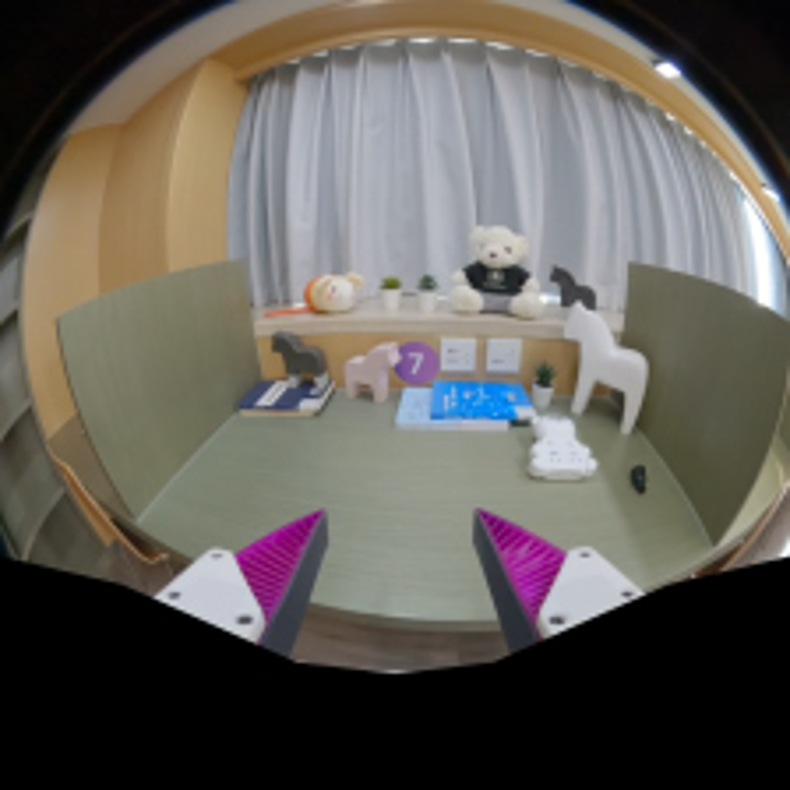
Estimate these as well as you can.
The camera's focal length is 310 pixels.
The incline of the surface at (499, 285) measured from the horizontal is 78 degrees.
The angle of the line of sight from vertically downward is 63 degrees.
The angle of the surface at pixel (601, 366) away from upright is 2 degrees.
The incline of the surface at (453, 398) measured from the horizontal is 0 degrees.
